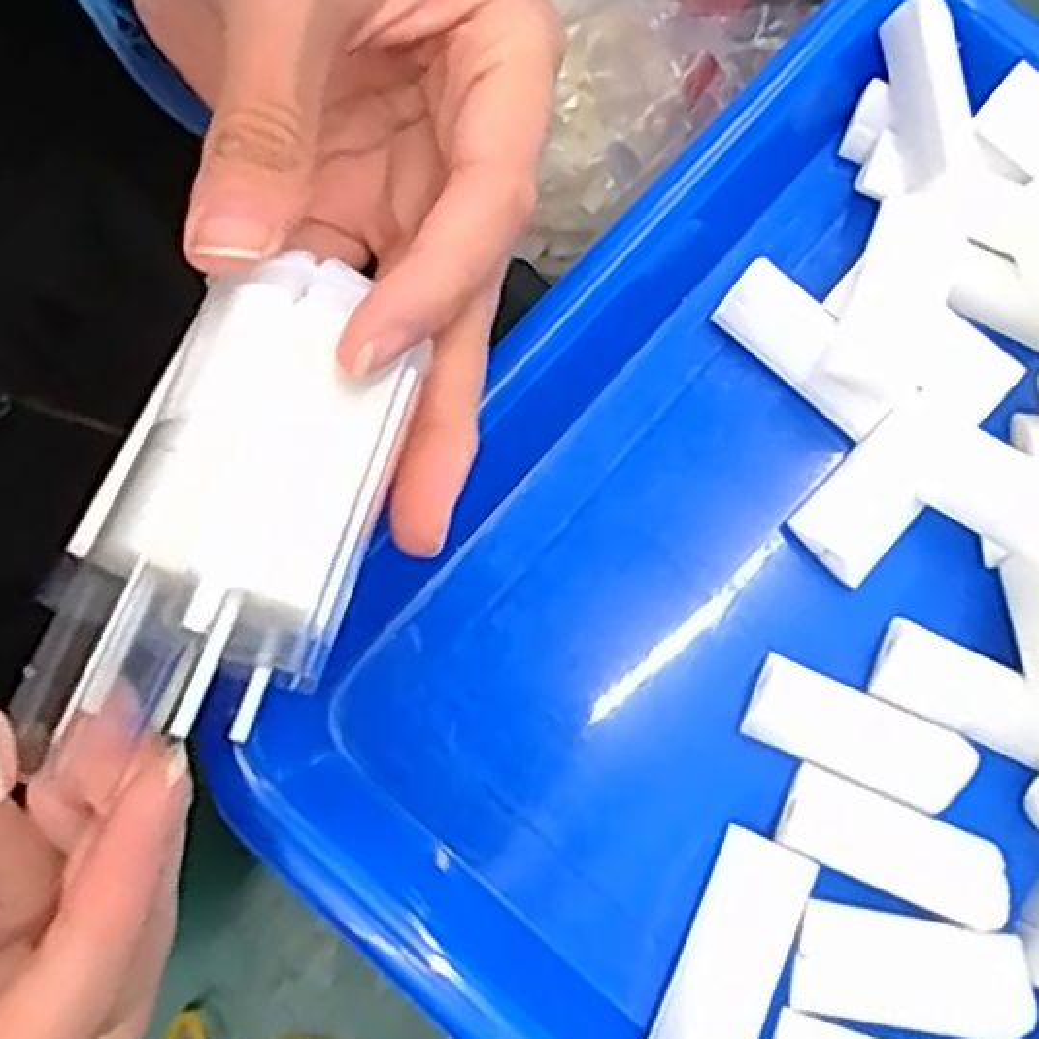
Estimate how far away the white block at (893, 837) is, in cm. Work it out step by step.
Edge pixels: (784, 802), (1010, 899)
True span ≈ 5.1 cm
Apparent span = √((1010 - 784)² + (899 - 802)²) = 246 px
Focal length ≈ 1150 px
Distance = focal length · true span / apparent span = 1150 · 5.1 / 246 = 23.8 cm
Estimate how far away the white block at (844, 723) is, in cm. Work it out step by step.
Edge pixels: (752, 691), (965, 787)
True span ≈ 4.9 cm
Apparent span = √((965 - 752)² + (787 - 691)²) = 234 px
Distance = focal length · true span / apparent span = 1150 · 4.9 / 234 = 24.1 cm
